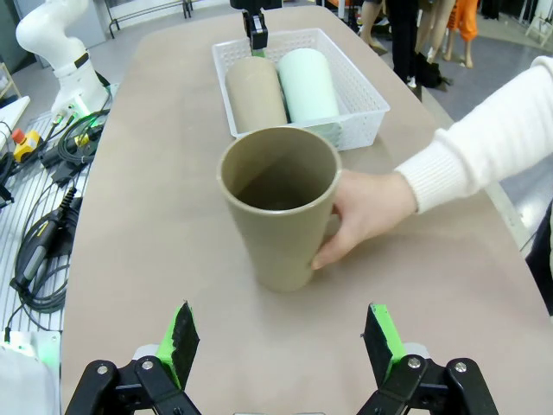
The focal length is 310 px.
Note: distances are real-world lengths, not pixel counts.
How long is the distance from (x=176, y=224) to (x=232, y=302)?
130mm

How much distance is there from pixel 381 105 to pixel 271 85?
0.156 metres

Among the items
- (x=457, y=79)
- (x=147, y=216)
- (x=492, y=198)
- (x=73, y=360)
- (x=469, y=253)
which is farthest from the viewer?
(x=457, y=79)

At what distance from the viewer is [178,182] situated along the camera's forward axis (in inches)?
16.70

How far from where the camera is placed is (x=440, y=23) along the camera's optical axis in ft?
5.381

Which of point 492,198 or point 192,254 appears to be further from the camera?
point 492,198

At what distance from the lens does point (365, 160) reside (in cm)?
42.9

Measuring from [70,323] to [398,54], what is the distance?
2.193 metres

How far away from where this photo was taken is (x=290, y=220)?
210 millimetres

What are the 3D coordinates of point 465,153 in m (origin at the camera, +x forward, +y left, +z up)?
(0.266, -0.184, 0.065)

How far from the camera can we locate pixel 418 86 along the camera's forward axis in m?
1.970

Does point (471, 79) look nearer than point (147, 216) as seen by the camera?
No

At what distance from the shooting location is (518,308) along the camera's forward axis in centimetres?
28.8

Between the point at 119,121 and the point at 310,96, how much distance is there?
370 millimetres

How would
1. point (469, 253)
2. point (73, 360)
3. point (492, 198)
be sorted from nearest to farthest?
point (73, 360) < point (469, 253) < point (492, 198)

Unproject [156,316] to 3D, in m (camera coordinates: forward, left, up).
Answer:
(0.316, 0.134, -0.106)

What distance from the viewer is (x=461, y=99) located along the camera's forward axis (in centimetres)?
190.8

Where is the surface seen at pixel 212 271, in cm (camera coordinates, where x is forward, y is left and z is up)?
(34.5, 7.5, -5.9)

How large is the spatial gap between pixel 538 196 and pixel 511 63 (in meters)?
2.034

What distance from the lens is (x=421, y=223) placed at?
0.365 meters

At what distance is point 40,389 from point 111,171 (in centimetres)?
40.0

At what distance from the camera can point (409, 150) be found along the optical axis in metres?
0.438

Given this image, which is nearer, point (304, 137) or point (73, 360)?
point (304, 137)
